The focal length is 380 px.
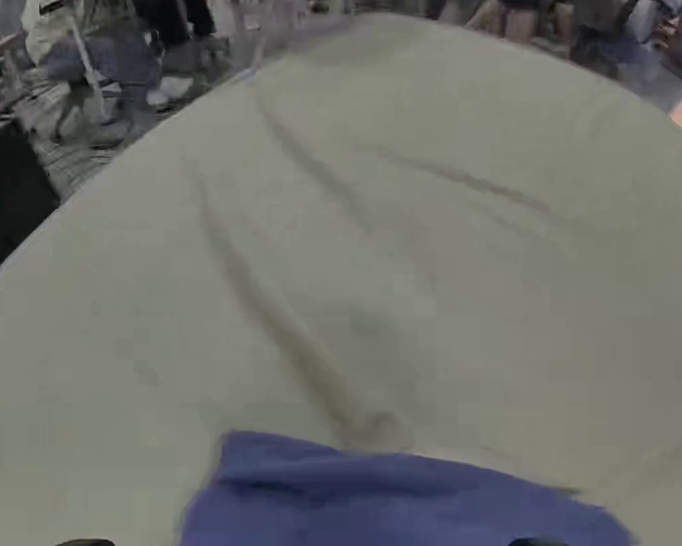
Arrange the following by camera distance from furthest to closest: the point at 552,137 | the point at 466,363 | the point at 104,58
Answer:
the point at 104,58
the point at 552,137
the point at 466,363

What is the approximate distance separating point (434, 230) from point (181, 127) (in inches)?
16.20

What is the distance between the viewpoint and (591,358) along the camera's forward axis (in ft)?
0.99

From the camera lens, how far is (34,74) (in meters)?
1.45

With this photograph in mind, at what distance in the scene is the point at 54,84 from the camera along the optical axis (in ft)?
4.97

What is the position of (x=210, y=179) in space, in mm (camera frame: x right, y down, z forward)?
(-152, -118, 442)

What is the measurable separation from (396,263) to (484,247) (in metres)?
0.10

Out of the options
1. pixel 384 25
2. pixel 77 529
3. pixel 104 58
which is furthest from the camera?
pixel 104 58

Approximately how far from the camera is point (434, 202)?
424mm

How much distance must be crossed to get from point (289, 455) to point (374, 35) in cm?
106.4

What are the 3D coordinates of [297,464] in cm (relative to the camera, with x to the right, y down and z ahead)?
(-2.3, 10.6, 19.4)

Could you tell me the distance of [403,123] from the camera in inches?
21.77

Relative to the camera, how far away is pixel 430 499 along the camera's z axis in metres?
0.19

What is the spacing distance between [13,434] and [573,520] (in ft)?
1.43

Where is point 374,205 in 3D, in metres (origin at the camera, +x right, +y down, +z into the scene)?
(0.036, -0.073, 0.413)

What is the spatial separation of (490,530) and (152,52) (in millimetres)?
2273

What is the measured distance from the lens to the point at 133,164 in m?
0.48

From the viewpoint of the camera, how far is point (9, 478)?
0.20m

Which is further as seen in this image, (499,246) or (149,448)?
(499,246)

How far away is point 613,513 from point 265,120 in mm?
618

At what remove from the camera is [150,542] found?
185mm

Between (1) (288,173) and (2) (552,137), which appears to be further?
(2) (552,137)
